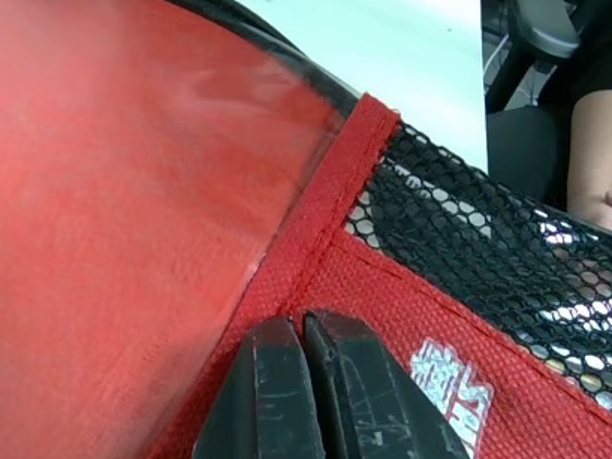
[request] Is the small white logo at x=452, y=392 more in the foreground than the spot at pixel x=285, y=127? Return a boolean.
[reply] True
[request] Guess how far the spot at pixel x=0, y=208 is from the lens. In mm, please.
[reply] 106
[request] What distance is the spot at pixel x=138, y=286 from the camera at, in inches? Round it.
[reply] 4
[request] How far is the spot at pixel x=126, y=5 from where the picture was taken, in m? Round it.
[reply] 0.16
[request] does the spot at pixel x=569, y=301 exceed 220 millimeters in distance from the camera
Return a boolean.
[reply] False
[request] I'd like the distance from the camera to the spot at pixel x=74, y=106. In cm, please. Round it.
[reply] 13
